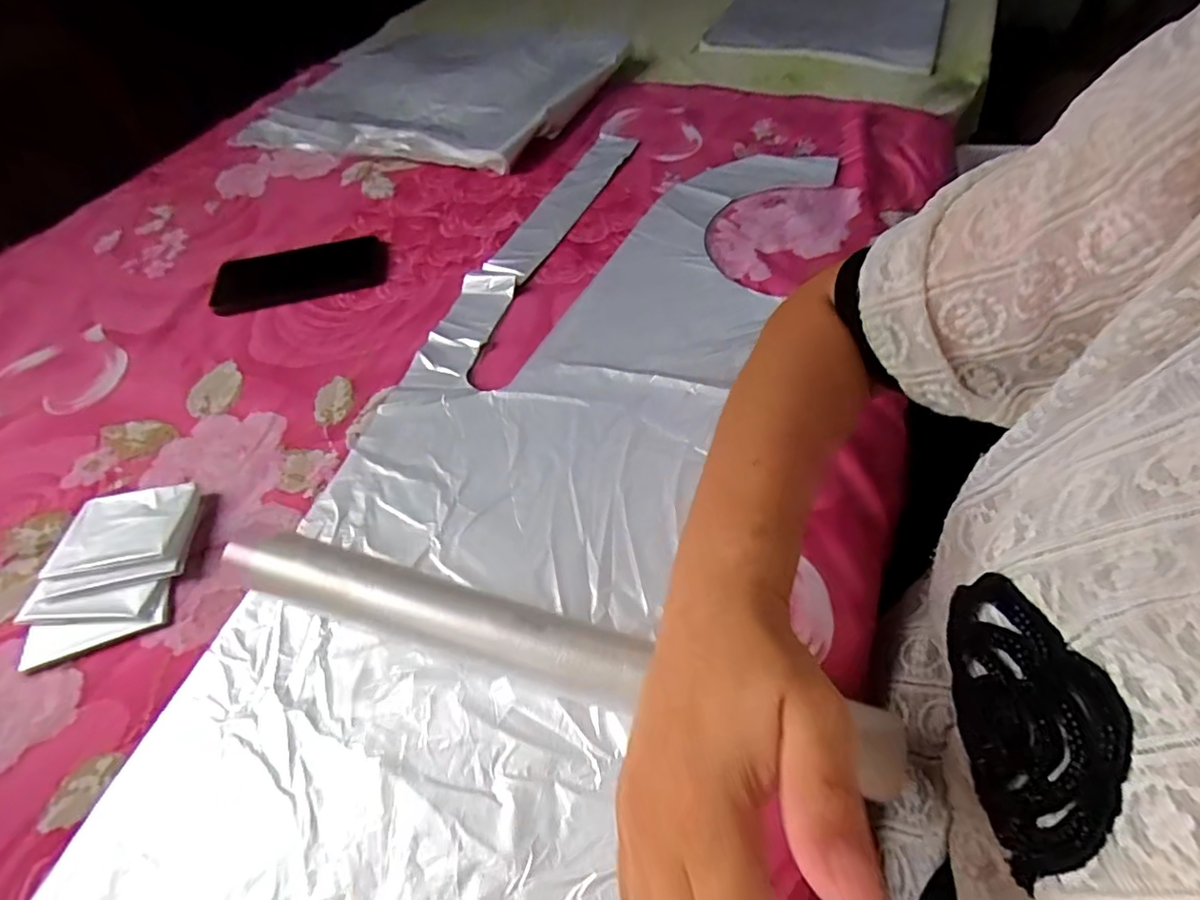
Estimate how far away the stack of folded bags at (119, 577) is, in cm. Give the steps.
Edge pixels: (194, 484), (19, 671)
True size parallel to the image plane ≈ 17.1 cm
Size in the image = √((194 − 19)² + (671 − 484)²) = 256 px
Focal length ≈ 570 px
Distance = focal length × true size / size in the image = 570 × 17.1 / 256 = 38.1 cm
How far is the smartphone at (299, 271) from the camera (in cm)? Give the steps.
Edge pixels: (211, 291), (389, 258)
True size parallel to the image plane ≈ 18.2 cm
Size in the image = √((389 − 211)² + (291 − 258)²) = 181 px
Distance = focal length × true size / size in the image = 570 × 18.2 / 181 = 57.3 cm
